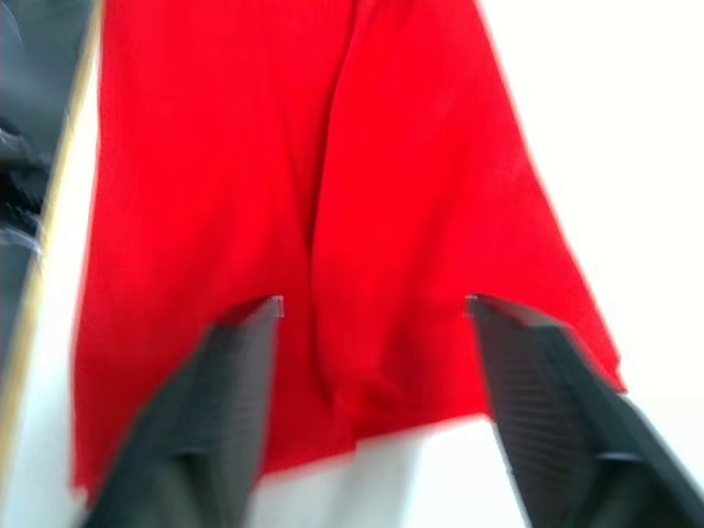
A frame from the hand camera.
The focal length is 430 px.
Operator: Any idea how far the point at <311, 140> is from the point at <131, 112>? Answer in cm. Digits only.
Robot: 6.6
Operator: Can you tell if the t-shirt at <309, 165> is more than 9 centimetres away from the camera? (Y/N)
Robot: Y
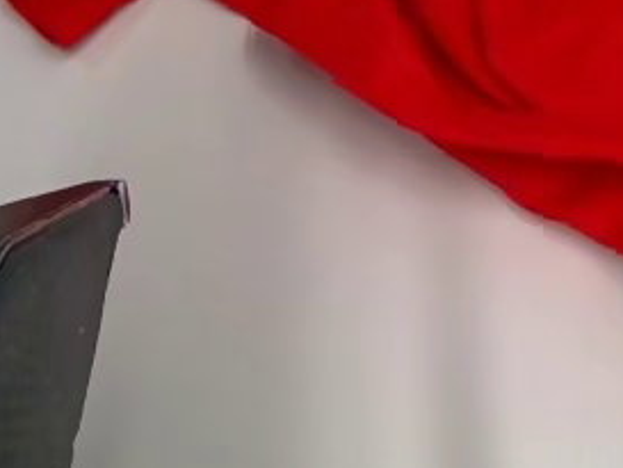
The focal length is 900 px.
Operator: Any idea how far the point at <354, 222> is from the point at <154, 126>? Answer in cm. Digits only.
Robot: 6.1
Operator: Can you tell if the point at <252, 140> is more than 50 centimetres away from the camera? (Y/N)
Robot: N
